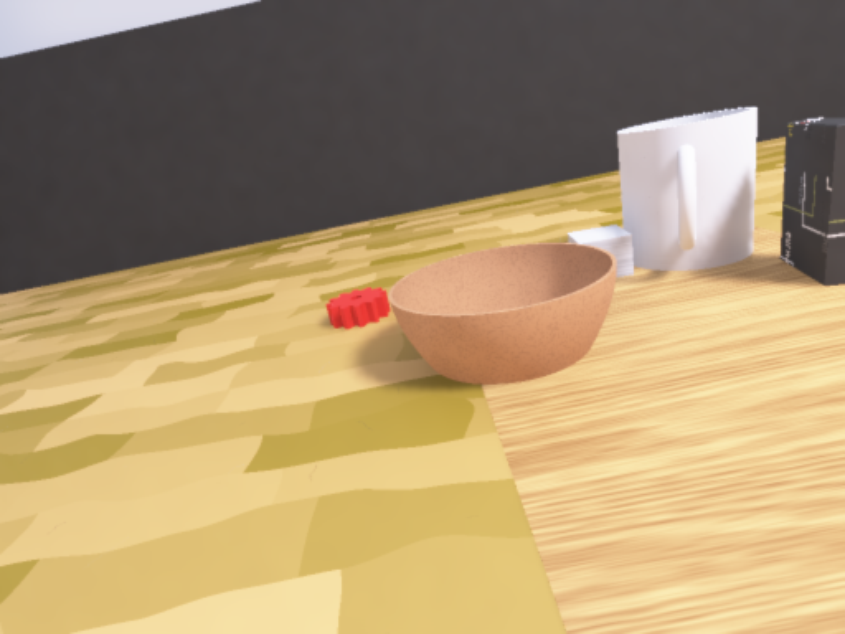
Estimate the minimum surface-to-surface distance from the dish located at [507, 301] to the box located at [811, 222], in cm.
11.8
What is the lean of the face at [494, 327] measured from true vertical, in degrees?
9
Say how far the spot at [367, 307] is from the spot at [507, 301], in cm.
10.5
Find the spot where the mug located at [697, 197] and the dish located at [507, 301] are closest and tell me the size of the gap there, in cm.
6.4
